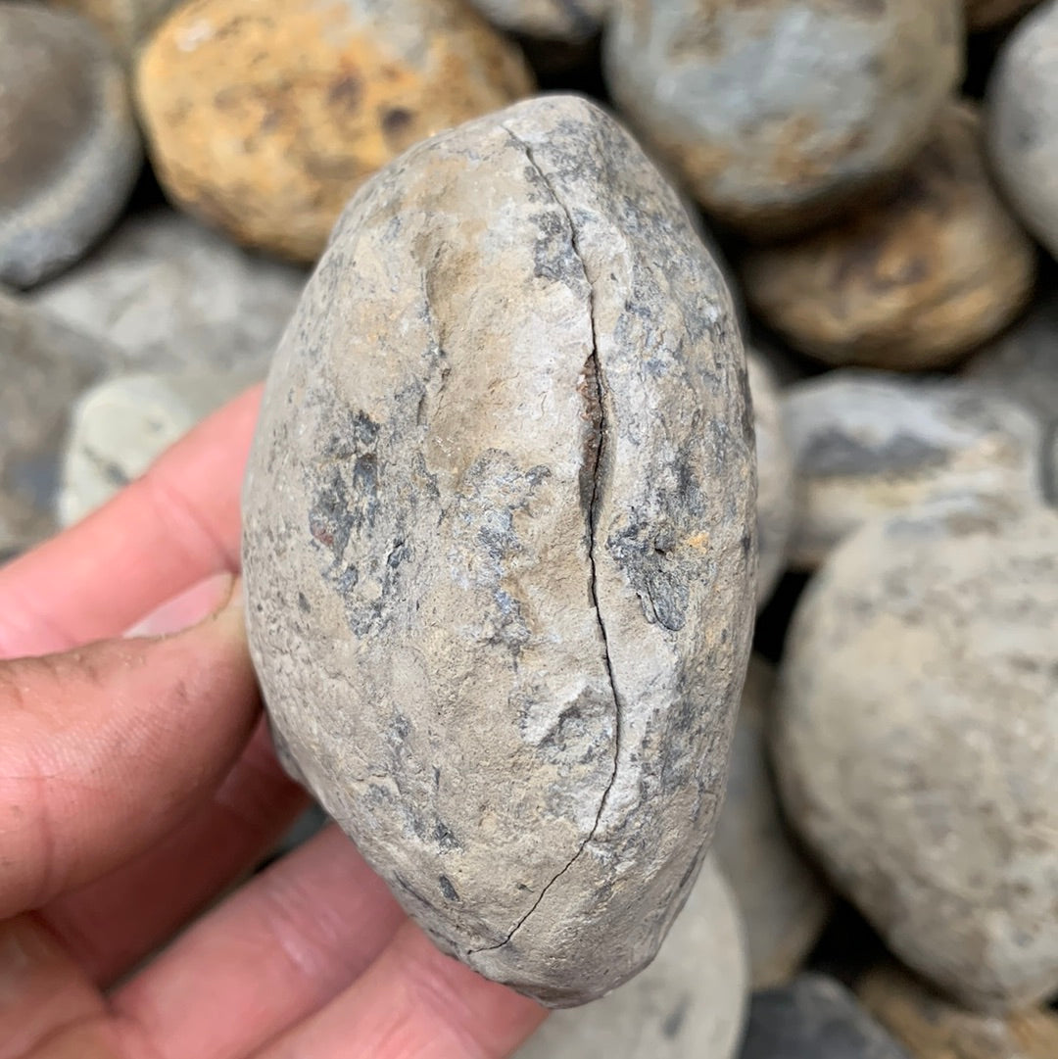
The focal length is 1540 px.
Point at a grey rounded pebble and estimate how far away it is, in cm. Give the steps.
Pixel: (510, 541)
Edges: (498, 116), (530, 992)
Apparent span = √((530 − 498)² + (992 − 116)²) = 877 px
Actual span ≈ 9.3 cm
Distance from the camera = focal length × actual span / apparent span = 1540 × 9.3 / 877 = 16.3 cm
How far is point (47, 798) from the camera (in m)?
0.192
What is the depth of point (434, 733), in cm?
16.2
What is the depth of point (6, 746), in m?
0.190
